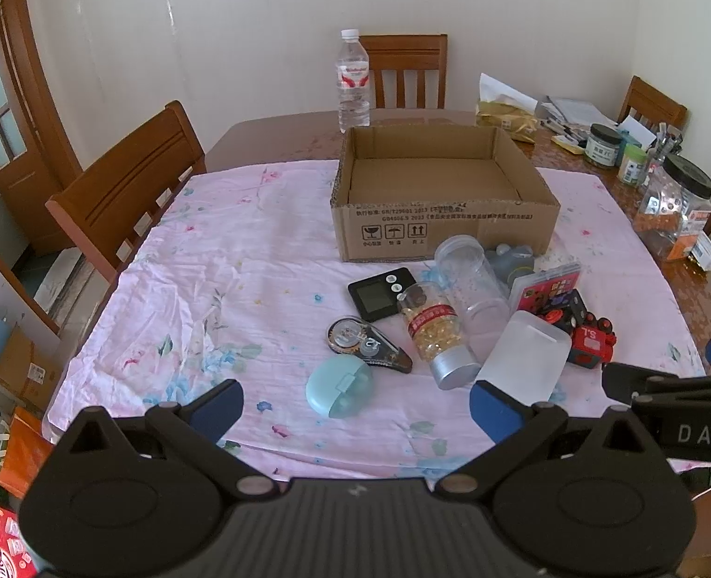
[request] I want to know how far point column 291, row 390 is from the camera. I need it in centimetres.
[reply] 29.1cm
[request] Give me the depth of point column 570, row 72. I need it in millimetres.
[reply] 1081mm
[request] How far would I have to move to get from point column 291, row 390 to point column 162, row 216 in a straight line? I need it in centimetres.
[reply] 39.9cm
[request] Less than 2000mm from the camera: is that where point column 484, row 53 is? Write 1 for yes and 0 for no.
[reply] 1
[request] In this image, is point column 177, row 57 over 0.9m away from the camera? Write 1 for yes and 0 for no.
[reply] 1
